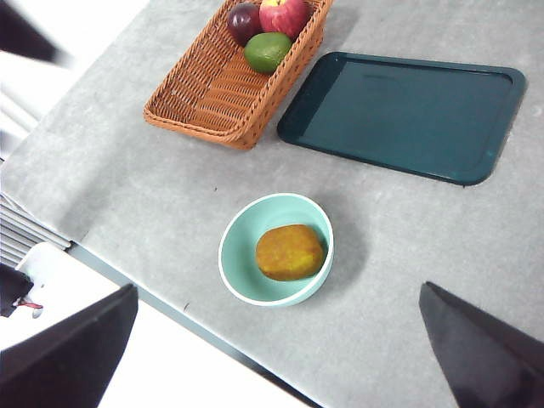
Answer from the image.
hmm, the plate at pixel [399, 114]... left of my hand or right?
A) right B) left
A) right

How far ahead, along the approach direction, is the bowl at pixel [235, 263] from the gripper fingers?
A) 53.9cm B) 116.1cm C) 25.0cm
C) 25.0cm

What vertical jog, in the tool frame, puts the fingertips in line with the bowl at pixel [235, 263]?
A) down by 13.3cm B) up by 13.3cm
A) down by 13.3cm

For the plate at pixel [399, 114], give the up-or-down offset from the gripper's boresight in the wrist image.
Up by 0.4cm.

